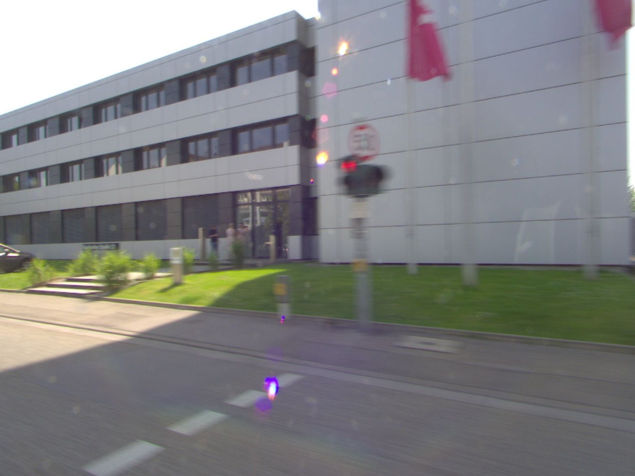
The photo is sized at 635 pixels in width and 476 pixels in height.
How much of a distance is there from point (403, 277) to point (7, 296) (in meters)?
11.5

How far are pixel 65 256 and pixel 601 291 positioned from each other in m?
30.5

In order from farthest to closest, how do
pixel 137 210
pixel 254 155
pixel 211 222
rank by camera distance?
pixel 137 210, pixel 211 222, pixel 254 155

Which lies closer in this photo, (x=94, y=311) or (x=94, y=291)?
(x=94, y=311)

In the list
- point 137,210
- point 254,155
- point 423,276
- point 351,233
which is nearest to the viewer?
point 423,276

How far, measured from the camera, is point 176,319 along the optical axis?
8.38 meters

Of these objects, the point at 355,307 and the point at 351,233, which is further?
the point at 351,233

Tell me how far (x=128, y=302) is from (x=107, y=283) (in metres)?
1.42

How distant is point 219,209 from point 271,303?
550 inches

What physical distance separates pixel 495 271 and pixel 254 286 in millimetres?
6368

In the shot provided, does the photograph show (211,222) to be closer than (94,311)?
No

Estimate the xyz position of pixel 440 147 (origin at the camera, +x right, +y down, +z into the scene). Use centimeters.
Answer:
(386, -274, 1372)

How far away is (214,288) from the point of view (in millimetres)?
10375

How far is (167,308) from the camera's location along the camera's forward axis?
9335 mm

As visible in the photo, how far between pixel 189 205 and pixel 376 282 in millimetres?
16279

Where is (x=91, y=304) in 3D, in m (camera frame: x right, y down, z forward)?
(-5.68, 1.59, 10.34)

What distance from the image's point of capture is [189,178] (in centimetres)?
2267

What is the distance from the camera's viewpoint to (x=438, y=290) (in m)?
8.49

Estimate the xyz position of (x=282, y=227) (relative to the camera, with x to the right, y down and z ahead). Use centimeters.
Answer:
(-214, -63, 2587)

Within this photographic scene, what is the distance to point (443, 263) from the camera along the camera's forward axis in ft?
44.7

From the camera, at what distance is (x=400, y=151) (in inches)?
564

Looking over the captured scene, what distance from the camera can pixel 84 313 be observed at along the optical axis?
9.15 m

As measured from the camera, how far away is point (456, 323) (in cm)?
685
